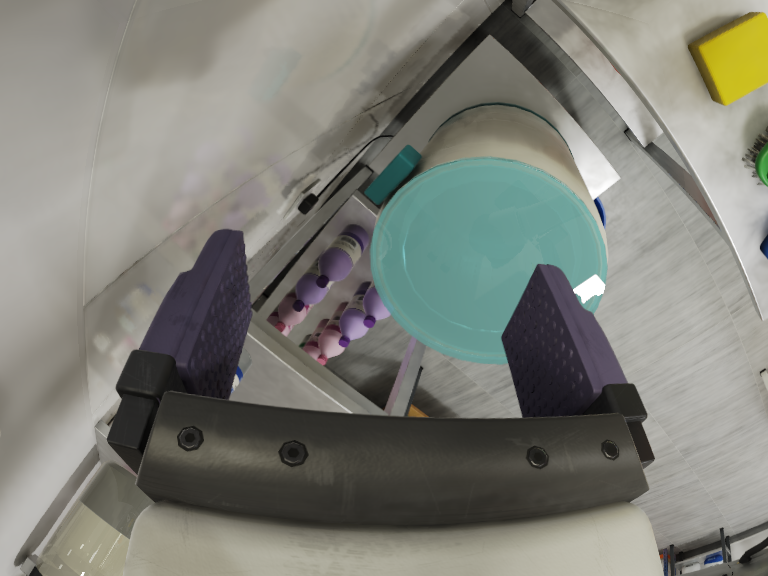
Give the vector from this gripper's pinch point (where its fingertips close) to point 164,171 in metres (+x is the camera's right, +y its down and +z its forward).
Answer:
(-0.133, -0.071, 0.071)

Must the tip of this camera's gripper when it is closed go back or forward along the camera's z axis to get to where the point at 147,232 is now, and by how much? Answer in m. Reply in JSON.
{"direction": "forward", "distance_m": 0.110}

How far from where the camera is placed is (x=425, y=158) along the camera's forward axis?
1.656ft

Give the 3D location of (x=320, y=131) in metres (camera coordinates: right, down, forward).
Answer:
(-0.086, -0.212, 0.496)

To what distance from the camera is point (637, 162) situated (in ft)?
3.477

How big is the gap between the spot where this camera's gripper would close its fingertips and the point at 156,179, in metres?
0.167

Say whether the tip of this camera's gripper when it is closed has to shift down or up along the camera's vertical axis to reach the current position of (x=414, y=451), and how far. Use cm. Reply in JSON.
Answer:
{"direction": "down", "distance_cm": 2.7}

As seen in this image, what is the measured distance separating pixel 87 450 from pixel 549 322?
27.88 inches

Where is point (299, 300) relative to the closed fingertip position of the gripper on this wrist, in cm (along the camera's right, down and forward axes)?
(-26.2, 3.8, 105.7)

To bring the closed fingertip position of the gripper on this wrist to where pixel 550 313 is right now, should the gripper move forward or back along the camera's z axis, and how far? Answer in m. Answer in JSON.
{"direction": "back", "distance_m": 0.020}

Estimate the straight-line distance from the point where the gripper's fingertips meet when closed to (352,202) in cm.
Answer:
114.3

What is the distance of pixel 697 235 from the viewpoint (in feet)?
3.628

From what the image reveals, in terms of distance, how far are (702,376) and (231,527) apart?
2.118 m

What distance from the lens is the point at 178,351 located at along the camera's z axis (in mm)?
77

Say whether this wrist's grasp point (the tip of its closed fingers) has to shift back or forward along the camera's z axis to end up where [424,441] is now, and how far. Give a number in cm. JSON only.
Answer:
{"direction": "back", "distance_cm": 6.8}

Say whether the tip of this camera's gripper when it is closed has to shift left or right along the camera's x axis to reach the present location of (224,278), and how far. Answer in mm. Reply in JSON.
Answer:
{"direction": "left", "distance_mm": 44}

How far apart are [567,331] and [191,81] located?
0.192 metres

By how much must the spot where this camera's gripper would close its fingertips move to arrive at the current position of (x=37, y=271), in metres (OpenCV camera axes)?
(-0.169, -0.009, 0.006)

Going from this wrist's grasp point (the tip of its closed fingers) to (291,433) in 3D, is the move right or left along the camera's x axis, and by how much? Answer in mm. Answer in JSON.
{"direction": "left", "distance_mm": 17}

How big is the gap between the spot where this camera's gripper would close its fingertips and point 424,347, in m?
0.924
